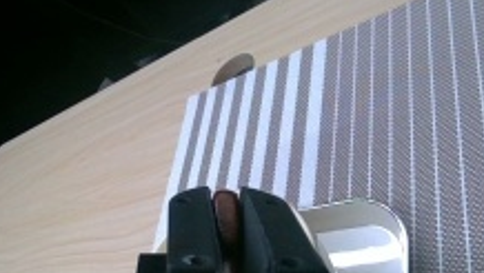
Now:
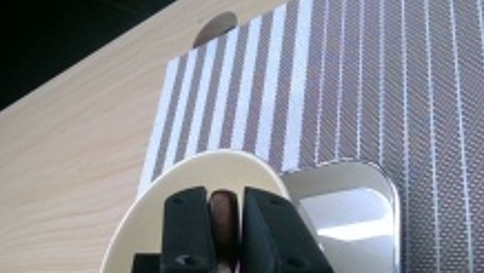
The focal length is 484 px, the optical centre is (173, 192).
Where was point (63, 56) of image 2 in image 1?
[74, 79]
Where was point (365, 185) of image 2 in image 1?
[375, 223]
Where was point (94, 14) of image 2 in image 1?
[105, 39]
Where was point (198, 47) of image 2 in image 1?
[217, 85]
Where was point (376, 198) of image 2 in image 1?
[385, 235]
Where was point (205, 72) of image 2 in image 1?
[224, 109]
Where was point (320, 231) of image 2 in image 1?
[335, 264]
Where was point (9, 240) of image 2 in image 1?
[31, 261]
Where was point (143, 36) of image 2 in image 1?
[163, 71]
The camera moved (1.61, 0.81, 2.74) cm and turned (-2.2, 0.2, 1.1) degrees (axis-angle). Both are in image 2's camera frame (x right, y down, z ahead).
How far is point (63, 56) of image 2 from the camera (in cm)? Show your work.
Match in image 1: (74, 79)
Lens distortion: small
With the camera's turn undone = (74, 79) rotated by (2.2, -0.2, -1.1) degrees = (69, 61)
Shift in x = 69 - 63 = 6 px, too small to triangulate
Depth ≈ 154.2 cm
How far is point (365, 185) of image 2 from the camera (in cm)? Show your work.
Match in image 1: (375, 223)
Lens distortion: small
With the camera's turn undone = (375, 223) rotated by (2.2, -0.2, -1.1) degrees = (373, 200)
Shift in y = 200 - 185 = 15 px
Pixels from centre = 200 - 192 = 8 px
Depth = (focal length · move down - pixels from centre · move ahead) / shift = (484 · 0.81 - 8 · 2.74) / 15 = (392.04 - 21.92) / 15 = 370.12 / 15 = 24.7 cm
